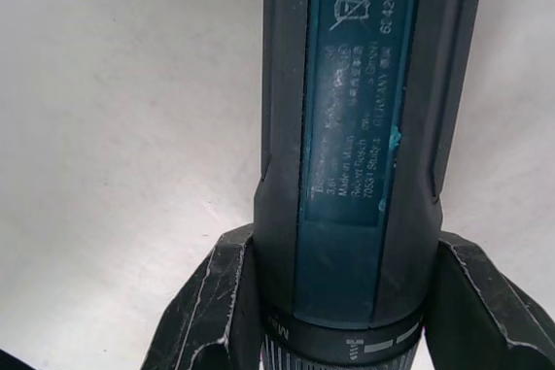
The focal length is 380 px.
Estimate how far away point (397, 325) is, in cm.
7.5
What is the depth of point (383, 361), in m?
0.077
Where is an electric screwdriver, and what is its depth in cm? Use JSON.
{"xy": [367, 38], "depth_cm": 5.7}
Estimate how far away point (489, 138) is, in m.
0.091
